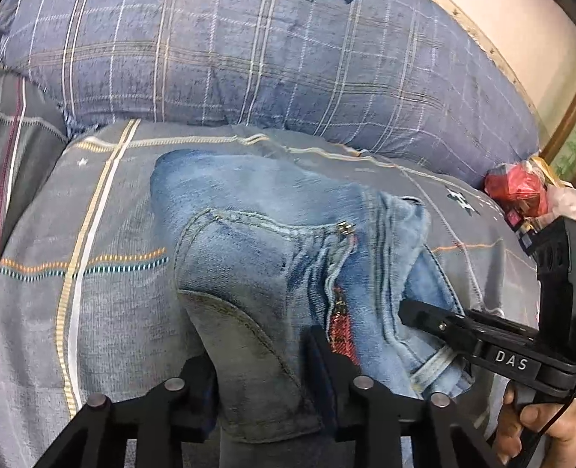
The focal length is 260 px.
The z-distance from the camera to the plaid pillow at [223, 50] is 0.324 m.
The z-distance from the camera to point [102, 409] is 0.050 m.
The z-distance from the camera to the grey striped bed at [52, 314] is 0.127 m.
